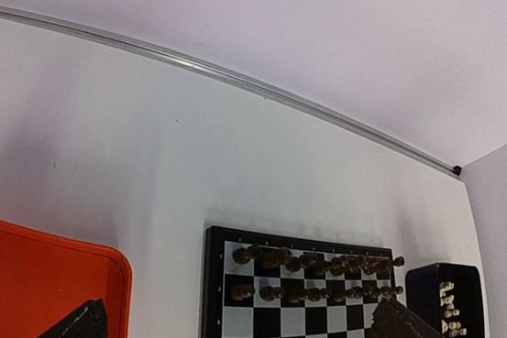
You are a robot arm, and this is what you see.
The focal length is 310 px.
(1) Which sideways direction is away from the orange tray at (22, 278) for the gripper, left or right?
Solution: right
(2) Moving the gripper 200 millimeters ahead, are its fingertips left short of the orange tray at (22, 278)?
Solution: No.
